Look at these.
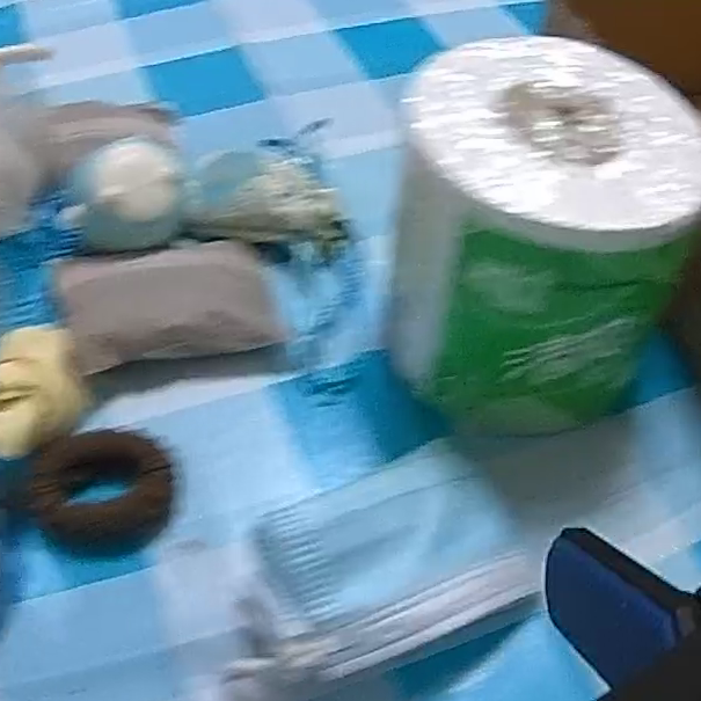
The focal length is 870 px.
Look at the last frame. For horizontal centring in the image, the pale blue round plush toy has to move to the right.
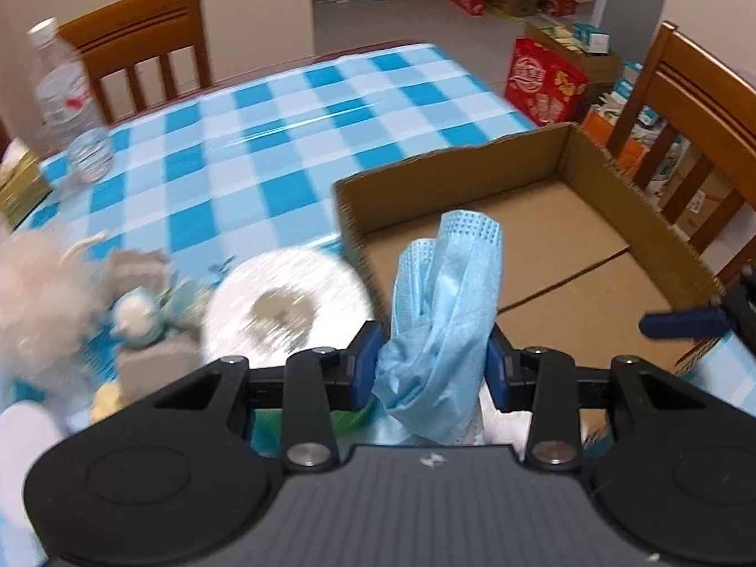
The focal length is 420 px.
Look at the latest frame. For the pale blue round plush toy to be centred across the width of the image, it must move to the right.
